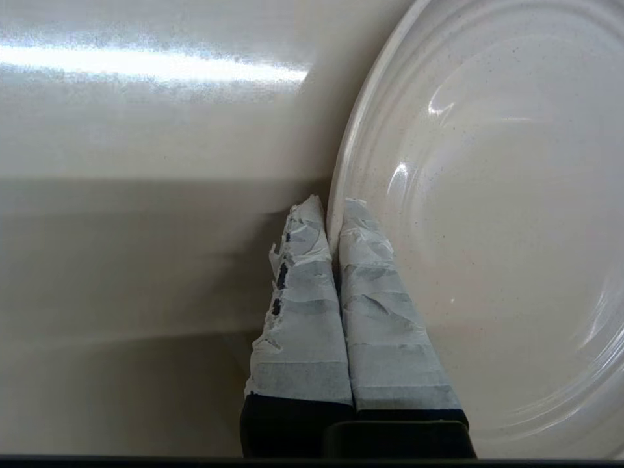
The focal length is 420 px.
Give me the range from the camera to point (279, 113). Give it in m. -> That's 0.128 m.
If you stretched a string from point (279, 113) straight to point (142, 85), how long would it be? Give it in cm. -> 4.0 cm
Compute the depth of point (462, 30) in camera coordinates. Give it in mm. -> About 144 mm.
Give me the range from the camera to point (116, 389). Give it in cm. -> Estimated at 12.8 cm.
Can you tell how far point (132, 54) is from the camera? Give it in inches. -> That's 4.2 in.
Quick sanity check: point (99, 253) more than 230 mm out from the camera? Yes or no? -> No.
